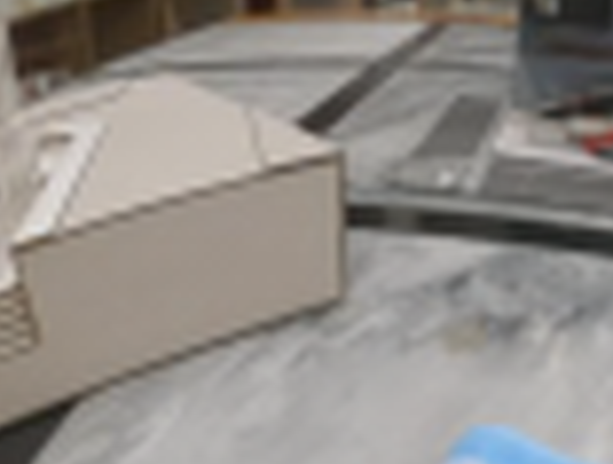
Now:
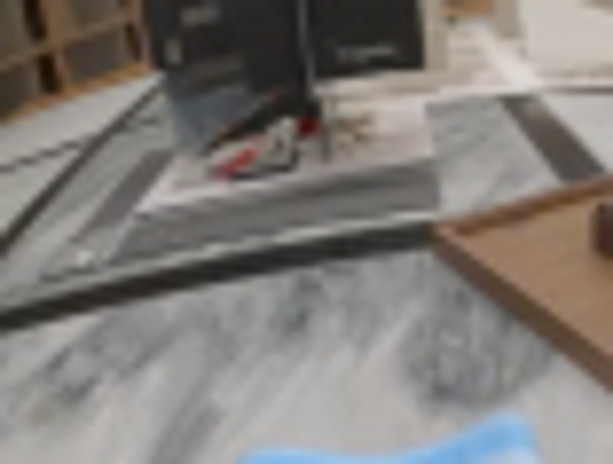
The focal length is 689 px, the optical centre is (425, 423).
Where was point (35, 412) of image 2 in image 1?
[447, 333]
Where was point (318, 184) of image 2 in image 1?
out of view
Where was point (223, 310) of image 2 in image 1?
out of view
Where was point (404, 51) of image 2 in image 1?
out of view
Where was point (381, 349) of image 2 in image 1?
out of view
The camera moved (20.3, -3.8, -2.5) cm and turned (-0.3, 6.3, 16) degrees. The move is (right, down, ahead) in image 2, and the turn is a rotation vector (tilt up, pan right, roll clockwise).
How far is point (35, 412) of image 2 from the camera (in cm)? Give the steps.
Same point in image 1: (447, 333)
Lens distortion: too large to triangulate
Estimated depth ≈ 38.0 cm
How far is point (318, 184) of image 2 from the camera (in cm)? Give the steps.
Same point in image 1: out of view, so can't triangulate
Estimated depth ≈ 58.0 cm
